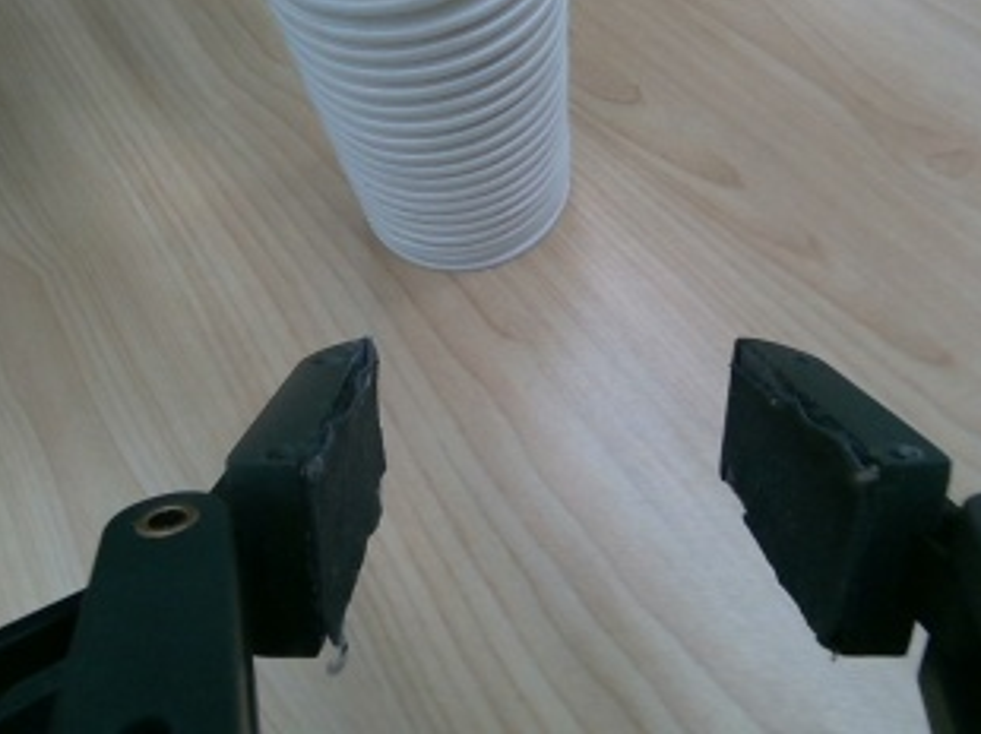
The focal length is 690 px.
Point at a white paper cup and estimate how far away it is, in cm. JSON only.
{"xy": [431, 52], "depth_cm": 14.8}
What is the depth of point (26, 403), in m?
0.223
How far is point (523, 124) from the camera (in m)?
0.178
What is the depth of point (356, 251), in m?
0.234
